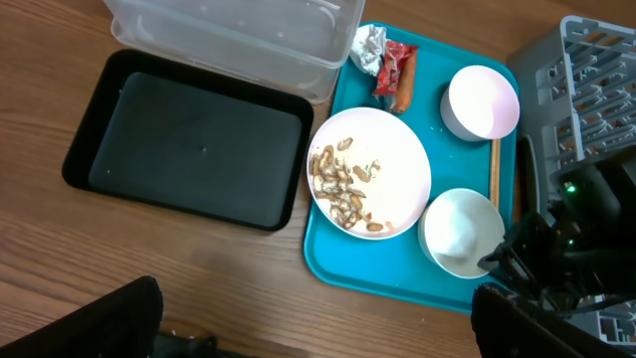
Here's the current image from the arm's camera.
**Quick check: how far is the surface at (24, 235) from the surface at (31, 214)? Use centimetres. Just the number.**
2.5

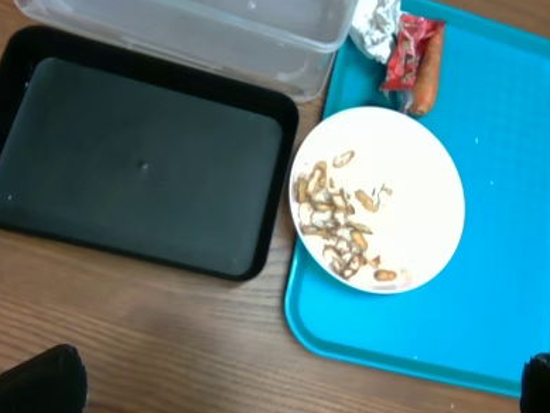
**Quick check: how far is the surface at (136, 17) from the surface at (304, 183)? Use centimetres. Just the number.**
22.3

